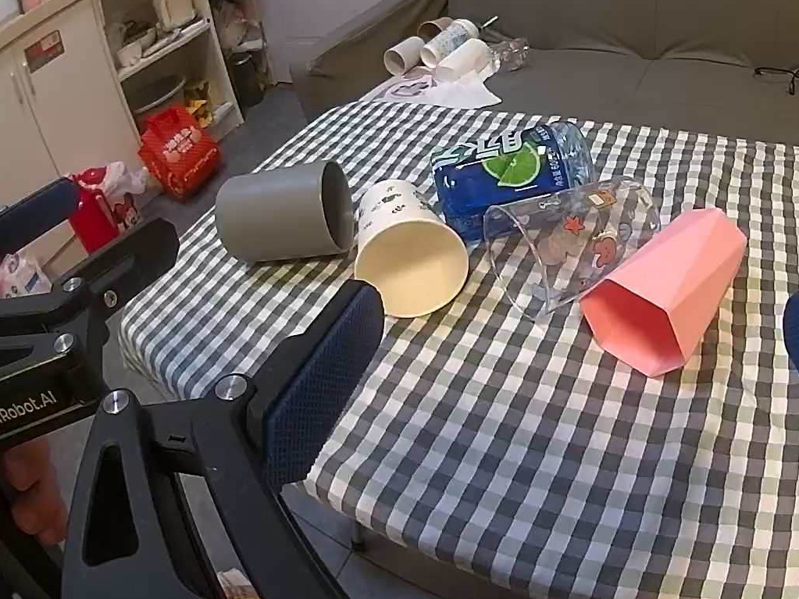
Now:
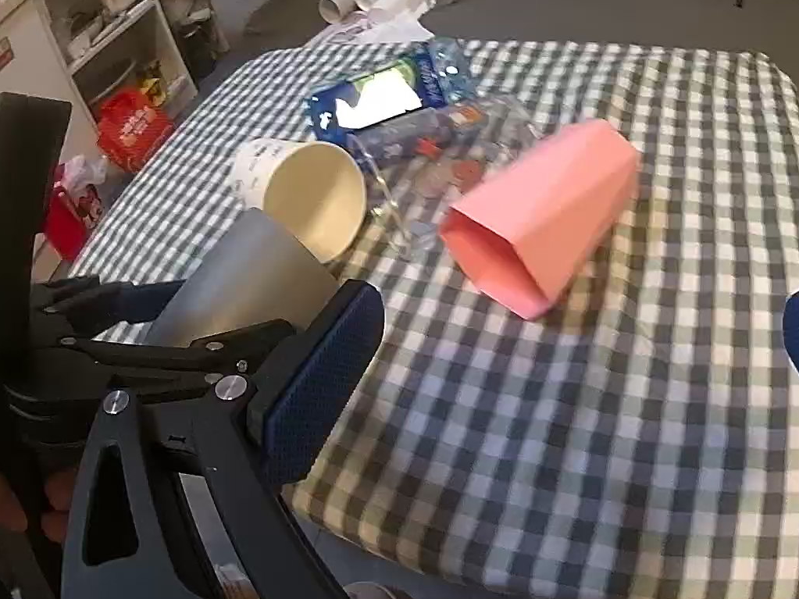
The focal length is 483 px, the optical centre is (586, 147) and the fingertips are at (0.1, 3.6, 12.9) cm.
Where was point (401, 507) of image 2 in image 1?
[538, 538]
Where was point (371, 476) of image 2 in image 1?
[506, 512]
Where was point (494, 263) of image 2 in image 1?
[618, 327]
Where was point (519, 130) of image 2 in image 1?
[648, 214]
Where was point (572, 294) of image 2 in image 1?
[688, 357]
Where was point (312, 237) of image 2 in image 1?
[405, 290]
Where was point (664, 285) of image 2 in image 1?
[762, 349]
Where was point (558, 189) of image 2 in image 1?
[696, 267]
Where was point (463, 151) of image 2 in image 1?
[599, 229]
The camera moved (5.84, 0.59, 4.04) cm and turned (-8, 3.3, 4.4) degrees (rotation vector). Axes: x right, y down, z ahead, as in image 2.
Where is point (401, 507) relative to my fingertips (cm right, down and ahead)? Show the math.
Match in image 1: (538, 538)
Lens distortion: too large to triangulate
Depth ~ 15.0 cm
Right of the camera ~ -7.8 cm
Down from the camera ~ 15.1 cm
From the fingertips = (right, down, depth) - fingertips = (-7.8, 15.1, 15.0) - (0.1, 3.6, 12.9) = (-7.9, 11.5, 2.1) cm
Between the fingers? no
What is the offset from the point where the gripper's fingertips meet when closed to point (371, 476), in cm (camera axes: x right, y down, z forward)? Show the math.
Match in image 1: (506, 512)
Lens distortion: too large to triangulate
Depth ~ 15.9 cm
Right of the camera ~ -9.4 cm
Down from the camera ~ 14.4 cm
From the fingertips = (right, down, depth) - fingertips = (-9.4, 14.4, 15.9) - (0.1, 3.6, 12.9) = (-9.5, 10.8, 3.0) cm
Between the fingers? no
